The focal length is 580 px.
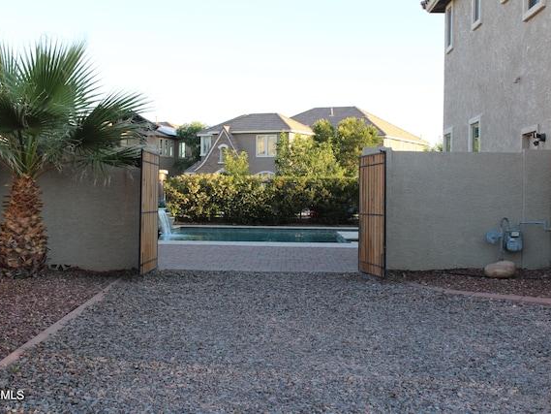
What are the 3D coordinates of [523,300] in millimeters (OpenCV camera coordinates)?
(3215, 1206, 7653)

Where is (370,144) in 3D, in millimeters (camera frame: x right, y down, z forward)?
(6470, -4228, 40037)

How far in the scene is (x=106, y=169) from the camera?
8.94 meters

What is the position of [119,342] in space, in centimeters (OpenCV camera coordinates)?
(-144, 125, 537)

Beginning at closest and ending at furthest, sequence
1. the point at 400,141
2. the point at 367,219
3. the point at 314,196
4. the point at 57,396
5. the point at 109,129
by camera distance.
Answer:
the point at 57,396 < the point at 109,129 < the point at 367,219 < the point at 314,196 < the point at 400,141

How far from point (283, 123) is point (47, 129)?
32.4 meters

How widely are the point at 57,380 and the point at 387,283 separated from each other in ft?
19.2

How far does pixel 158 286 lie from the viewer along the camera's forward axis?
8453 millimetres

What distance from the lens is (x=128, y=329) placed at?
19.4ft

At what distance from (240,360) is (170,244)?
9517 mm

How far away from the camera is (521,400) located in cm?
408

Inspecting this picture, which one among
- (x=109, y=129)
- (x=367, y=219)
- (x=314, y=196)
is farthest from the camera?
(x=314, y=196)

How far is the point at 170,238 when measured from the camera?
57.7 ft

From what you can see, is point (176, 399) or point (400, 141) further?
point (400, 141)

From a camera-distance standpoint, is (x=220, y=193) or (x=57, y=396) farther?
(x=220, y=193)

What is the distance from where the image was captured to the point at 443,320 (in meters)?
6.60

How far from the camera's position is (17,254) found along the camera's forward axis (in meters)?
8.45

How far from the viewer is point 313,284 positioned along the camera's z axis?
8.85 m

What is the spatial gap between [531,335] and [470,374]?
1.60 m

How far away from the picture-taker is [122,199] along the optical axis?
962 cm

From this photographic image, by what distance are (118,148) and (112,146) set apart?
0.52 feet

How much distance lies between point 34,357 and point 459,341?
3860 millimetres

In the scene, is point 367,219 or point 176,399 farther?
point 367,219
